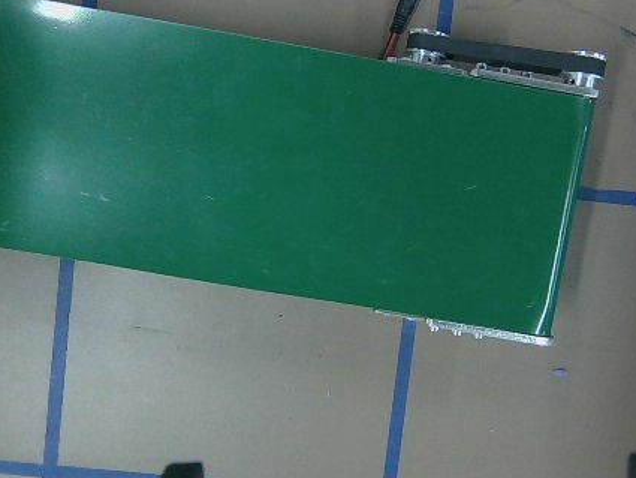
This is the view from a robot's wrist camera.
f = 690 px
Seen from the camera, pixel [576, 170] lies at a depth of 418 mm.
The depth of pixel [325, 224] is 427 mm.
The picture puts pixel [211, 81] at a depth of 419 mm.
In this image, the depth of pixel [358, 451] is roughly 511 mm.
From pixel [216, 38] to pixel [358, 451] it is 305 mm.
